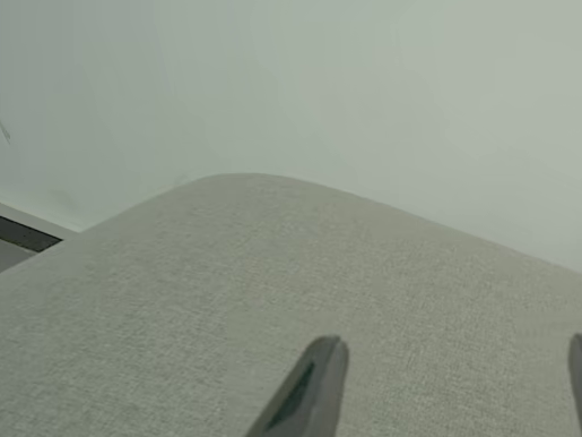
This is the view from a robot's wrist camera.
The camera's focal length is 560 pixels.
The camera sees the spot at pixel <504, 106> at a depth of 23.1 inches.
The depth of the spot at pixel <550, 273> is 15.8 inches.
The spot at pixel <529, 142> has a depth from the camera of 23.0 inches.
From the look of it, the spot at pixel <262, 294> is 12.6 inches from the camera.
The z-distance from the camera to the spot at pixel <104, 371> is 10.1 inches.
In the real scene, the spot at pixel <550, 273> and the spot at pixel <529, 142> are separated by 9.2 inches, point to point.
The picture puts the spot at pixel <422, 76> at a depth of 24.3 inches.
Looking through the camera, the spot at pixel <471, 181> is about 24.8 inches away.
